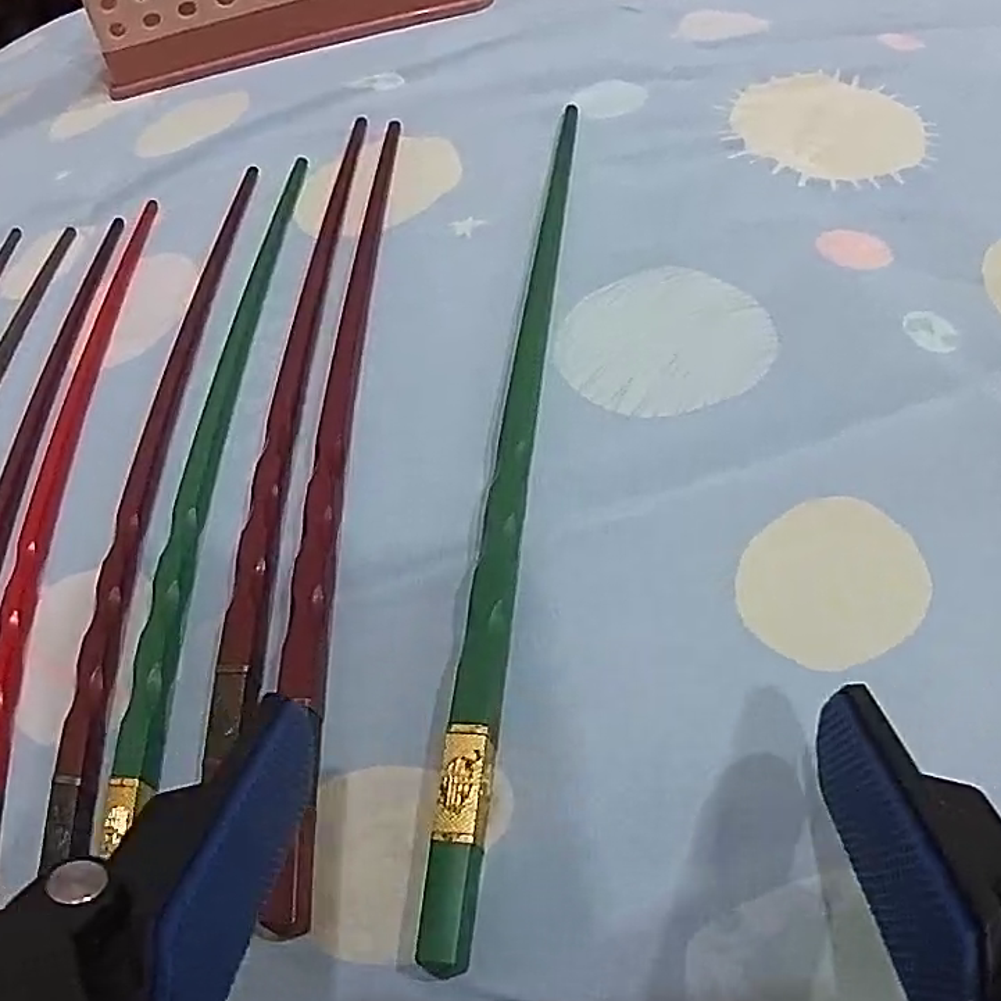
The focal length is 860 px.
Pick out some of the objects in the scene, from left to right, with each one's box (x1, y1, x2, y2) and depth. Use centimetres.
- dark red chopstick: [42, 168, 258, 870]; 13.6 cm
- green chopstick: [94, 157, 308, 857]; 13.4 cm
- dark red chopstick: [203, 118, 368, 777]; 14.3 cm
- dark red chopstick: [260, 121, 401, 939]; 14.6 cm
- green chopstick: [417, 104, 578, 979]; 12.1 cm

